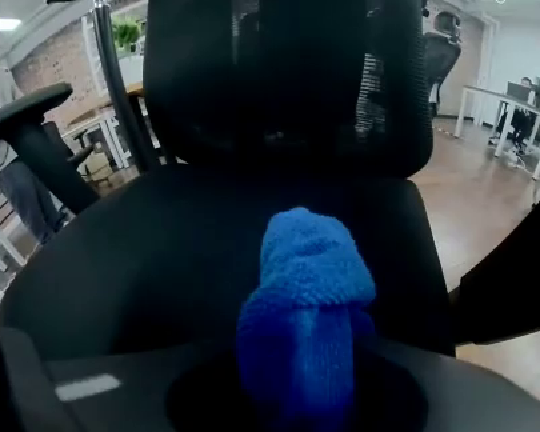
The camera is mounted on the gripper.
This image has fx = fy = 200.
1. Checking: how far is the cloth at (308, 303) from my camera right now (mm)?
roughly 61 millimetres
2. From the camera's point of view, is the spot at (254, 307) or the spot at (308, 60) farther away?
the spot at (308, 60)
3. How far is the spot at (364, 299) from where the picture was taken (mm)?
roughly 67 millimetres
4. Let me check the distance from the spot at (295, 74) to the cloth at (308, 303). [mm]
roughly 260 millimetres
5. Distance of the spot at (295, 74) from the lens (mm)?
roughly 220 millimetres
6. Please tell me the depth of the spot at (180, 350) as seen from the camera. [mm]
roughly 66 millimetres
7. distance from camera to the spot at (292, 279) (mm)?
roughly 67 millimetres
